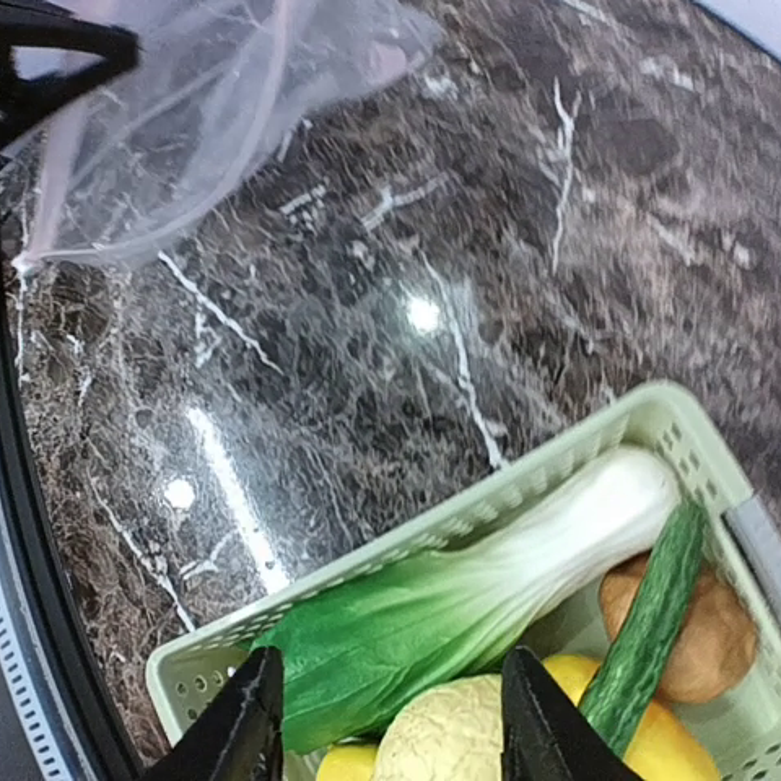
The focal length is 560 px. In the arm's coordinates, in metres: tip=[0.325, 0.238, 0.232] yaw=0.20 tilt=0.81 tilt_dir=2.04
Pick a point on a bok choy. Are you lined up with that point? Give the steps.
Bok choy: at (487, 594)
Where the gripper would land if lowered vertically: (483, 614)
Error right in the picture: about 0.002 m
Error up in the picture: about 0.009 m
Picture right, in the arm's axes = (cos(yaw), sin(yaw)) = (cos(0.20), sin(0.20)) = (0.980, 0.199)
Picture up, in the arm's axes = (-sin(yaw), cos(yaw)) = (-0.199, 0.980)
Move = error right * picture right + error up * picture up = 0.002 * (0.980, 0.199) + 0.009 * (-0.199, 0.980) = (0.000, 0.009) m
Goal = tip + move = (0.325, 0.238) + (0.000, 0.009) = (0.325, 0.247) m
Distance to move = sqrt(0.000^2 + 0.009^2) = 0.009 m
Lined up (within 0.02 m)? 0.009 < 0.02, so yes
